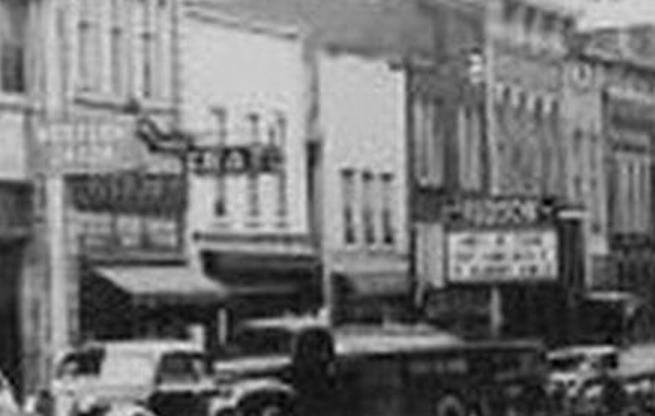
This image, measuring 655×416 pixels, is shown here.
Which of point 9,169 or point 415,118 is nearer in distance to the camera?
point 9,169

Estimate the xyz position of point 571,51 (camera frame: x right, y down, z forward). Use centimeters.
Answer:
(731, -468, 7534)

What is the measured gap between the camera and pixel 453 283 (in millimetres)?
59833

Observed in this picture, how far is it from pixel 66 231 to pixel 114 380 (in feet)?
38.1

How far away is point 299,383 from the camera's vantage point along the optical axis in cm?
3716

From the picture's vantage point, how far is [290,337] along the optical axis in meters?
37.5

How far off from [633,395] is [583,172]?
2396cm

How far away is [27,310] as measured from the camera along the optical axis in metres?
44.2

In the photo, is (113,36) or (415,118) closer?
(113,36)

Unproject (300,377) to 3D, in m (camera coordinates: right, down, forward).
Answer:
(-0.40, 2.52, 37.19)

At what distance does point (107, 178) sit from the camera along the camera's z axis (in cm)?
4619

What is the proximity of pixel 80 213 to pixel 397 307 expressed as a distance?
15.9 metres

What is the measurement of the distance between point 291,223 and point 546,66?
2052cm

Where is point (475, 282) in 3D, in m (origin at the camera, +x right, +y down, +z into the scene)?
(3.51, 1.76, 59.50)

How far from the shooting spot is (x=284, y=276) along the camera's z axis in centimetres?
5367

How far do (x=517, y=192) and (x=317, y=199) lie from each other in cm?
1493

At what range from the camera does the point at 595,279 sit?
7509 centimetres

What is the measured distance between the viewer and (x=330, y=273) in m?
56.2

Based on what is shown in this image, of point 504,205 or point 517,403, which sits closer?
point 517,403

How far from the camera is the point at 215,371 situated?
35888 millimetres

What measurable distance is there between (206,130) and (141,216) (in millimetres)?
3325

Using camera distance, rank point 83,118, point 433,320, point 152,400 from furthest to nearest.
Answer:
1. point 433,320
2. point 83,118
3. point 152,400

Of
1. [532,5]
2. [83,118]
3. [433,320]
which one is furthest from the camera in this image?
[532,5]
